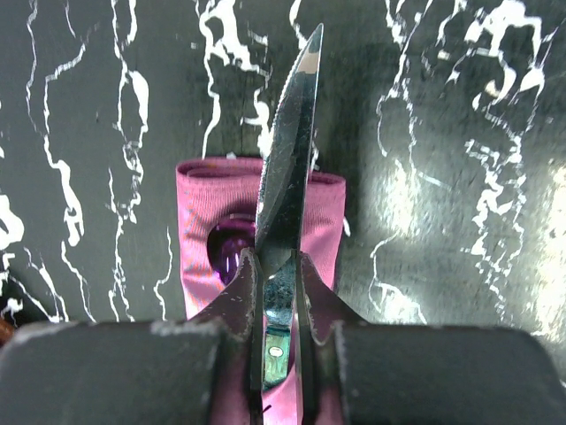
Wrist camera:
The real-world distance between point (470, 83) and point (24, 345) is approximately 184 mm.
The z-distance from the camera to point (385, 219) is 181 mm.
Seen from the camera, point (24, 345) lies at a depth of 33 mm.
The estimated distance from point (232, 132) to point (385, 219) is 93 mm.
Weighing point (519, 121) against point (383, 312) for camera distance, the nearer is point (519, 121).
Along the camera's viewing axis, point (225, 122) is 185 mm out.
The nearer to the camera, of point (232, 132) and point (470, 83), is point (470, 83).
